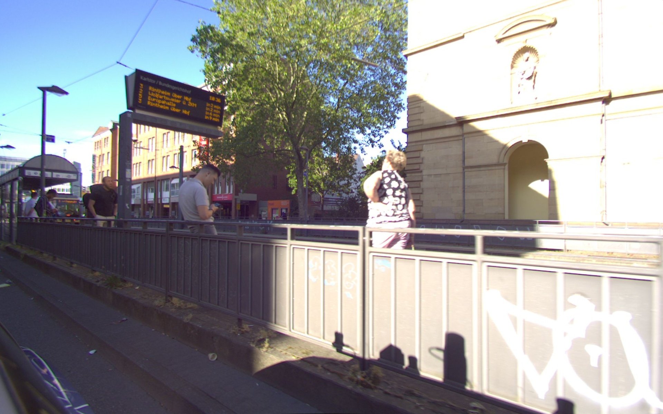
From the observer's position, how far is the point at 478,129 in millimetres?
17412

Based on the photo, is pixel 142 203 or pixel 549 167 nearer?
pixel 549 167

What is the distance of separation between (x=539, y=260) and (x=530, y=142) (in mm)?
9899

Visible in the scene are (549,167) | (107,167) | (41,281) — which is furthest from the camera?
(107,167)

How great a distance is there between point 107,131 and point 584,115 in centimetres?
8302

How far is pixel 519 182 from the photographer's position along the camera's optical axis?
63.5 feet

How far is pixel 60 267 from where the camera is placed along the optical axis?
6992 millimetres

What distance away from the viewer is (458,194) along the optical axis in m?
18.4

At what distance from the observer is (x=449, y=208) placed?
18.7m

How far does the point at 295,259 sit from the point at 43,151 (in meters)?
7.64

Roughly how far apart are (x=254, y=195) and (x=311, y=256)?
2924cm

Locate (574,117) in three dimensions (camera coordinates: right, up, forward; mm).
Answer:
(10703, 3701, 14864)

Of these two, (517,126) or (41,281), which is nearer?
(41,281)

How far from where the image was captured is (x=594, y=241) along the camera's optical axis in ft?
32.7

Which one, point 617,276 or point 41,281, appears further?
point 617,276

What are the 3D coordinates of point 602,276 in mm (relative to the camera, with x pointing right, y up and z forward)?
(6314, -1568, 7875)

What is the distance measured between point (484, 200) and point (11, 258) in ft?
62.0

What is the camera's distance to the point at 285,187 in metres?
43.7

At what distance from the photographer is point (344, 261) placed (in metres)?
10.3

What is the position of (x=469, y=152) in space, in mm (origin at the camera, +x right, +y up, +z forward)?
(7347, 2680, 17727)

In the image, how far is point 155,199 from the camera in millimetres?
50654

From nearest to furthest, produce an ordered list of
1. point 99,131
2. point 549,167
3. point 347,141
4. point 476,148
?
point 549,167, point 476,148, point 347,141, point 99,131

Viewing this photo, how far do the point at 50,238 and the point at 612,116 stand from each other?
64.6ft
